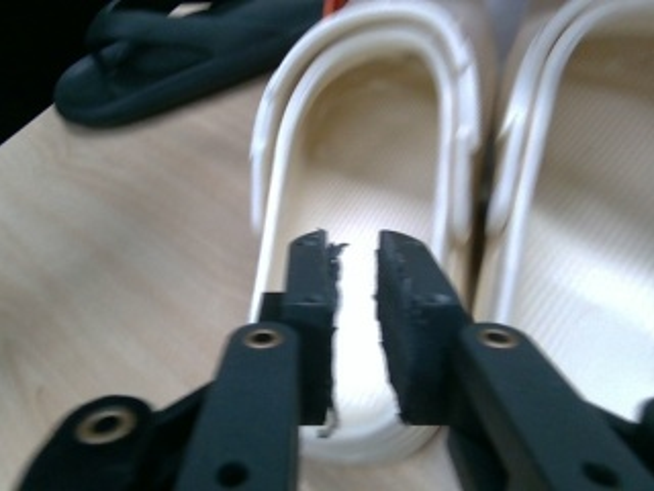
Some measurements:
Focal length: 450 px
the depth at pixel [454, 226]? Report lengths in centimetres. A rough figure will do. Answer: about 17 centimetres
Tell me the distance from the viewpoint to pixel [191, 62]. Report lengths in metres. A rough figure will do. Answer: about 0.35 metres
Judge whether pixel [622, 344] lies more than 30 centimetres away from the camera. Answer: no
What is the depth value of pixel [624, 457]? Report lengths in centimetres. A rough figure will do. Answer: about 5 centimetres
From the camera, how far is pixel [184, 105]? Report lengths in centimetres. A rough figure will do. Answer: about 36 centimetres
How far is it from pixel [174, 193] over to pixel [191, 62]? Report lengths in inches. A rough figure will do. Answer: about 5 inches
